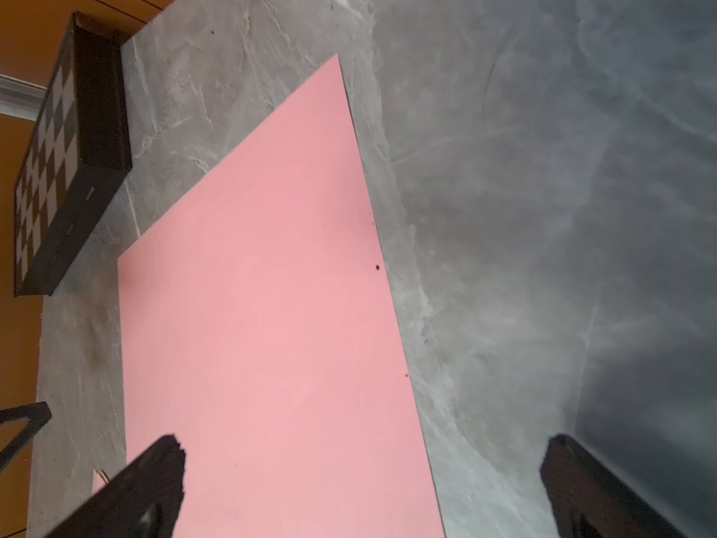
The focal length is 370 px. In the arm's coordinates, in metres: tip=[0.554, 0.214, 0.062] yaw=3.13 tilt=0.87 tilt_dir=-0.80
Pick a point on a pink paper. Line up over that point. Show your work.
Pink paper: pixel (267, 370)
Where the gripper would land: (447, 412)
Offset right in the picture ≈ -0.104 m
Offset up in the picture ≈ 0.000 m
Picture right, in the arm's axes = (cos(yaw), sin(yaw)) = (cos(3.13), sin(3.13)) = (-1.000, 0.012)
Picture up, in the arm's axes = (-sin(yaw), cos(yaw)) = (-0.012, -1.000)
Move = offset right * picture right + offset up * picture up = -0.104 * (-1.000, 0.012) + 0.000 * (-0.012, -1.000) = (0.104, -0.001) m
Target = tip + move = (0.554, 0.214) + (0.104, -0.001) = (0.658, 0.213) m
Length of the move = sqrt(0.104^2 + (-0.001)^2) = 0.104 m
Lined up before the move (within 0.02 m)? 0.104 >= 0.02, so no
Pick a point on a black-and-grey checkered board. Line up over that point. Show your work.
Black-and-grey checkered board: pixel (51, 161)
Where the gripper would land: (447, 412)
Offset right in the picture ≈ -0.420 m
Offset up in the picture ≈ 0.157 m
Picture right, in the arm's axes = (cos(yaw), sin(yaw)) = (cos(3.13), sin(3.13)) = (-1.000, 0.012)
Picture up, in the arm's axes = (-sin(yaw), cos(yaw)) = (-0.012, -1.000)
Move = offset right * picture right + offset up * picture up = -0.420 * (-1.000, 0.012) + 0.157 * (-0.012, -1.000) = (0.418, -0.162) m
Target = tip + move = (0.554, 0.214) + (0.418, -0.162) = (0.972, 0.052) m
Length of the move = sqrt(0.418^2 + (-0.162)^2) = 0.448 m
Lined up before the move (within 0.02 m)? 0.448 >= 0.02, so no
